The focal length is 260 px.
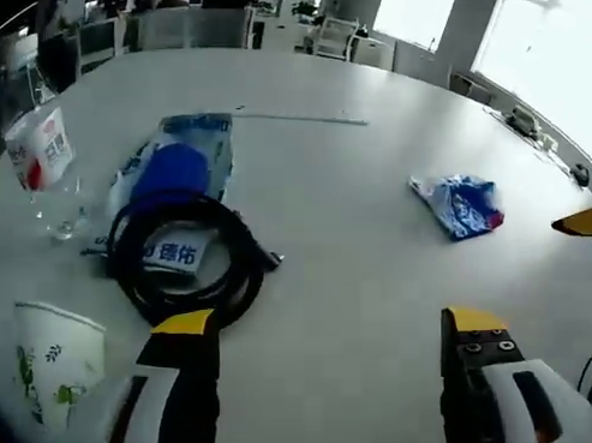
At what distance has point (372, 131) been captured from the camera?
1.305ft

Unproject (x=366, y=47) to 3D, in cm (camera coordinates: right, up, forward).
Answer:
(84.9, 223.8, 261.2)

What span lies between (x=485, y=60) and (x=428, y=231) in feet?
9.07

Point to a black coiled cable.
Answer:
(185,258)

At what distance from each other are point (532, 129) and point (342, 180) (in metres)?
1.48

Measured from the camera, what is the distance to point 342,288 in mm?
190

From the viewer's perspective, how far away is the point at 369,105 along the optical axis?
0.50 m

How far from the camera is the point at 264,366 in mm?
142

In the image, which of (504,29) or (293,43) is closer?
(504,29)

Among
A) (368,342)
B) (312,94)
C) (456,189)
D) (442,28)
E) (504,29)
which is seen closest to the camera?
(368,342)

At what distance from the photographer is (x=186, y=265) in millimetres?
165

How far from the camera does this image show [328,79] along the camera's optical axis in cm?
57.8

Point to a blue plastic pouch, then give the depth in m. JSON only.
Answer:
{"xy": [173, 171], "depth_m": 0.230}

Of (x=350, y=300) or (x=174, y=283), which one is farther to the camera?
(x=350, y=300)

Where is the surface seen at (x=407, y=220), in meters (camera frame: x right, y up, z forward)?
(0.120, 0.000, 0.256)

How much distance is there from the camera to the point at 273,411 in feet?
0.40

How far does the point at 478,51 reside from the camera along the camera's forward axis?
1.66 m

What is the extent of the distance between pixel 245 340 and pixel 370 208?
0.18 metres

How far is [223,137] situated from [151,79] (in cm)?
36.5
